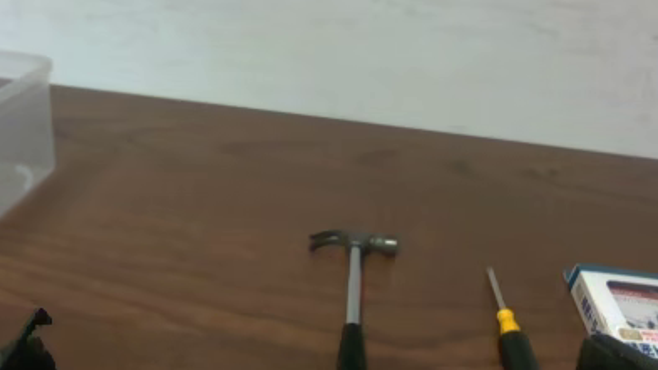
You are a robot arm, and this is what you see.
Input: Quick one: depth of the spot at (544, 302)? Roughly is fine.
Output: 38 cm
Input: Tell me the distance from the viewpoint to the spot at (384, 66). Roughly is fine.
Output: 58 cm
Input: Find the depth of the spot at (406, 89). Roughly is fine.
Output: 59 cm
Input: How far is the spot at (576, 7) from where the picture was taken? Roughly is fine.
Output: 53 cm
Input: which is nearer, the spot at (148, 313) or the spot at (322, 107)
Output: the spot at (148, 313)
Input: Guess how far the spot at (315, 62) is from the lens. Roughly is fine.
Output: 59 cm
